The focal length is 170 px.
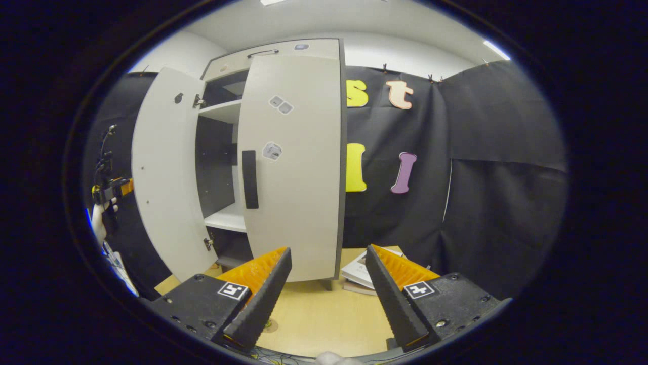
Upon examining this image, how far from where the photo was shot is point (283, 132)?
1.259 ft

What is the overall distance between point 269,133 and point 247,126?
68 millimetres

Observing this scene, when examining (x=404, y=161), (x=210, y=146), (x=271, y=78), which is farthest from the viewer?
(x=404, y=161)

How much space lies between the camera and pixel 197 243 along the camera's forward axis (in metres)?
0.427

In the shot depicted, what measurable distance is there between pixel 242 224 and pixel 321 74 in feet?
1.982

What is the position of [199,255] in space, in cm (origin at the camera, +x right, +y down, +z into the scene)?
(-47.5, 29.6, 42.2)

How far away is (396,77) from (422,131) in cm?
47.0

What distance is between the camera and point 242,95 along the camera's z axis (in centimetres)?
61.9

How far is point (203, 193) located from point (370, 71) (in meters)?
1.255

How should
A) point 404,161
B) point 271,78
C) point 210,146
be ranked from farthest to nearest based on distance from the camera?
point 404,161 → point 210,146 → point 271,78

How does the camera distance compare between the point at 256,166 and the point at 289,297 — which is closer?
the point at 256,166

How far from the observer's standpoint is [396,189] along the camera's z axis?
937mm

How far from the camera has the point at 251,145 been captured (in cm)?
38.2

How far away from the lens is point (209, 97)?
16.05 inches

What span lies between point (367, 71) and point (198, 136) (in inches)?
42.90

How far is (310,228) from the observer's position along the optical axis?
1.490 ft

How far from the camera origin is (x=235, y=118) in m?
0.541

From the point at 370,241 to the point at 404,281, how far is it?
105.5 cm

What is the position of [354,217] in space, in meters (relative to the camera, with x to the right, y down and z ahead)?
(0.192, 0.225, 1.003)

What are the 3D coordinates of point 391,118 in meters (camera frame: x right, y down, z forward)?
(0.403, -0.464, 0.844)

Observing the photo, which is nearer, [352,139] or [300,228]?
[300,228]

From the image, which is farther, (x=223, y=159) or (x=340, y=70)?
(x=223, y=159)

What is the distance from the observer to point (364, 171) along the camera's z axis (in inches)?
36.86
